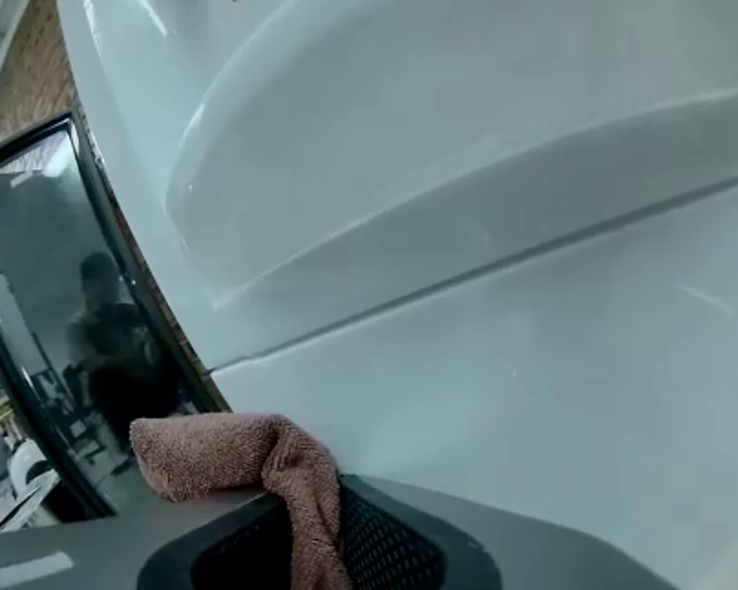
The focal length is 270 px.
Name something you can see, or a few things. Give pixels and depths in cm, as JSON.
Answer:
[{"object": "brownish-pink cloth", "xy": [225, 446], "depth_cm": 7.6}]

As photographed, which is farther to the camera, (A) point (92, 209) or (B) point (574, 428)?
(A) point (92, 209)

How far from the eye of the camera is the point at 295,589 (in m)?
0.063

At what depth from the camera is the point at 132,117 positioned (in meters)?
0.073

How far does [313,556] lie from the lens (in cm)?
7.0

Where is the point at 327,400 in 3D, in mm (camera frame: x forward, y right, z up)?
(85, -13, -35)

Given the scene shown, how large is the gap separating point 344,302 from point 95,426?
64.9 centimetres

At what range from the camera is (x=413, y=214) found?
0.064m

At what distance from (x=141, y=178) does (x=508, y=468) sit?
0.544ft

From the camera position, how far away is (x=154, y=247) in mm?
87

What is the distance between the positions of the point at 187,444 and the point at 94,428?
23.05 inches

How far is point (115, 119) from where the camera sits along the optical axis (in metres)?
0.074

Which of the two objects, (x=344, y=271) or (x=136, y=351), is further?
(x=136, y=351)

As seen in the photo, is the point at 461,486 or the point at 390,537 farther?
the point at 461,486

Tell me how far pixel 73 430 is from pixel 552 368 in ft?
2.353

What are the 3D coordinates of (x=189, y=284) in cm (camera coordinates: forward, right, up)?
(8.7, -6.4, 0.6)

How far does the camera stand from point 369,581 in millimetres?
64

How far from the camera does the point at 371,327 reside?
0.248ft
